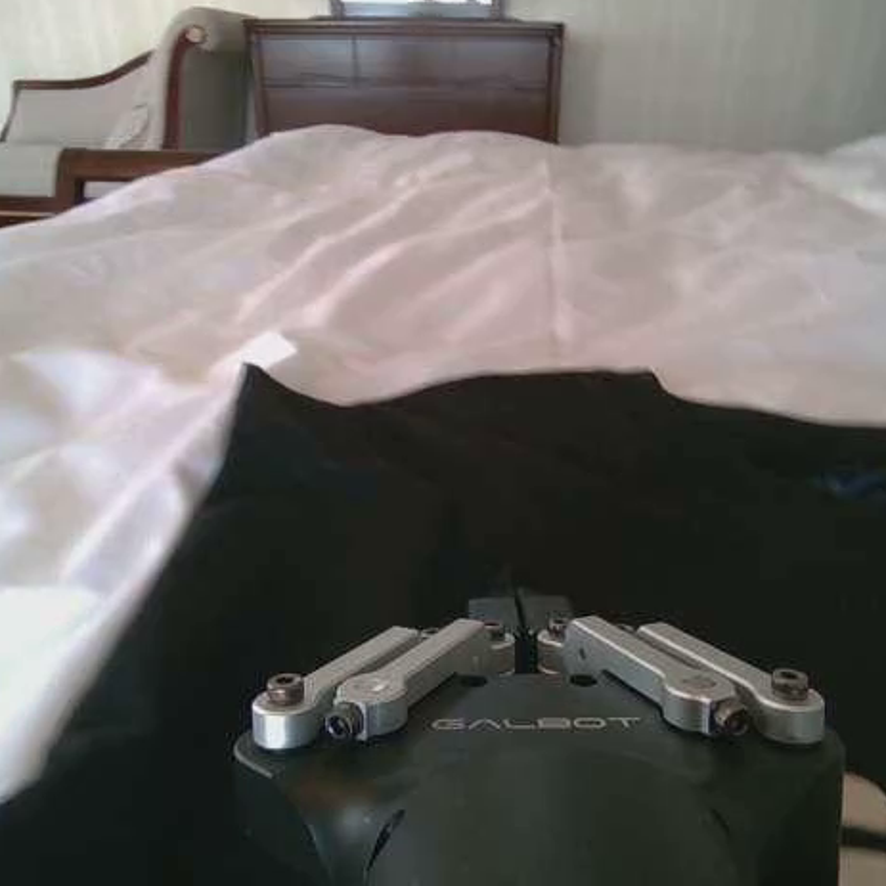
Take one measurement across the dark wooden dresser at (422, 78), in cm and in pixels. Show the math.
Actual size ≈ 108.9 cm
Endpoints: (254, 75), (560, 81)
Apparent size = √((560 - 254)² + (81 - 75)²) = 306 px
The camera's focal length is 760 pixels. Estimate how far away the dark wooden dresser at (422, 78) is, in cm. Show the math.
Distance = focal length · actual size / apparent size = 760 · 108.9 / 306 = 270.5 cm
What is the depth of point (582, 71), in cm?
302.3
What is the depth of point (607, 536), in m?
0.251
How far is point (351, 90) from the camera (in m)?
2.689
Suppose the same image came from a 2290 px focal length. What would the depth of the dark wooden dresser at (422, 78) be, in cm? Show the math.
Distance = focal length · actual size / apparent size = 2290 · 108.9 / 306 = 815.0 cm
